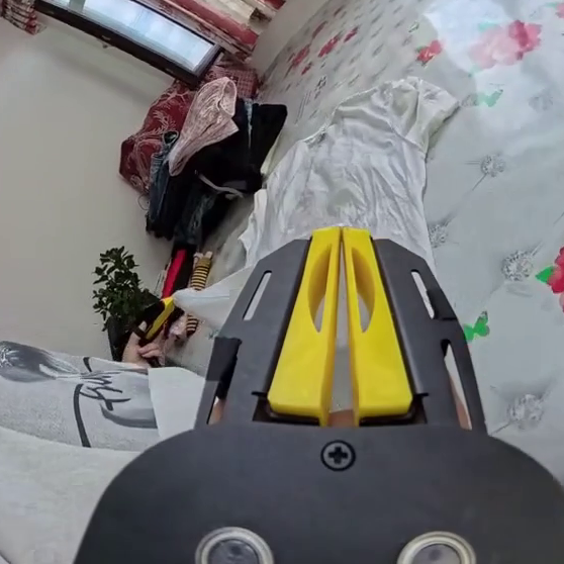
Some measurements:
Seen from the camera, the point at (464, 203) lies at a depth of 12.4 inches.
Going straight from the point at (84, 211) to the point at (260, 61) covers 69.3 inches.
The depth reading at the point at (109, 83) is 73.0 inches.
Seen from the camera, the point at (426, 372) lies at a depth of 2.5 inches.
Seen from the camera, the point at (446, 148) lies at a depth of 14.1 inches.
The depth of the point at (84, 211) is 70.8 inches.
